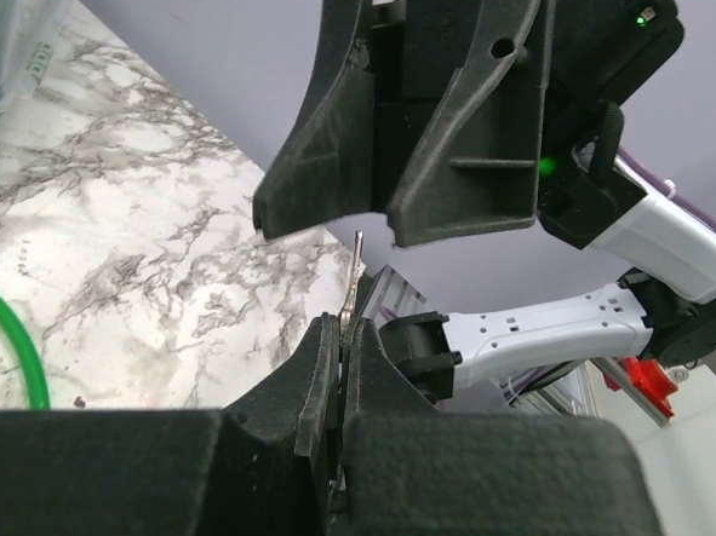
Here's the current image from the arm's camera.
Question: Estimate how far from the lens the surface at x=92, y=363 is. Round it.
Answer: 38 centimetres

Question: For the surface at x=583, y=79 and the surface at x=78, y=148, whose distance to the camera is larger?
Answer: the surface at x=78, y=148

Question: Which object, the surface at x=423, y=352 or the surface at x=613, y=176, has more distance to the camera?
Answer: the surface at x=423, y=352

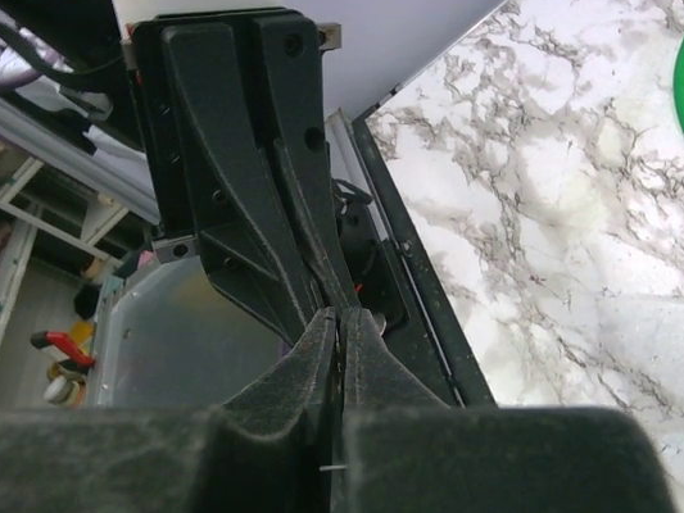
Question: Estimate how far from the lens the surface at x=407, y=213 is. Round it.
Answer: 55 centimetres

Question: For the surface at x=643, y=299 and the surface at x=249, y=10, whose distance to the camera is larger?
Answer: the surface at x=643, y=299

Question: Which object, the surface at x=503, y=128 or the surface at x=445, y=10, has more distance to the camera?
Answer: the surface at x=445, y=10

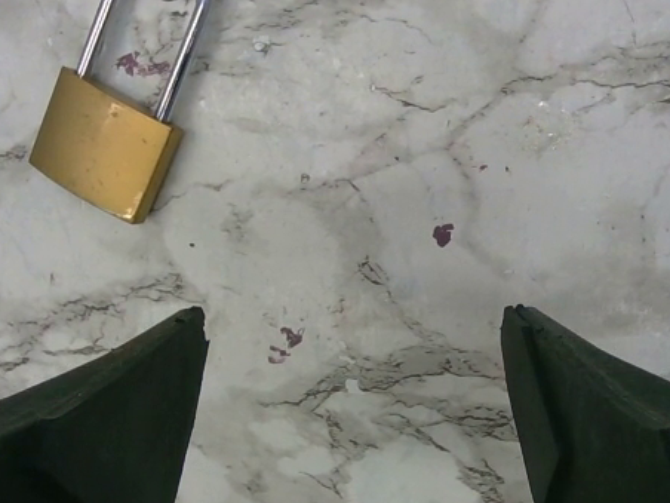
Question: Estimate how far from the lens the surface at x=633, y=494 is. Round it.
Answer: 8 centimetres

